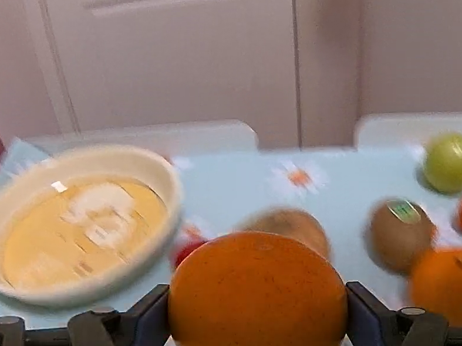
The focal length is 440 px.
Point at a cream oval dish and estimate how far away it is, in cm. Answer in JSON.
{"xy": [90, 214], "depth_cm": 39.1}
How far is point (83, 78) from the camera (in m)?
1.310
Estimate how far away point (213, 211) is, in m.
0.393
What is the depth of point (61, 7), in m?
1.161
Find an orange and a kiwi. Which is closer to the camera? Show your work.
Orange: at (256, 307), depth ≈ 11.8 cm
Kiwi: at (400, 227), depth ≈ 30.9 cm
Depths: 11.8 < 30.9
Answer: orange
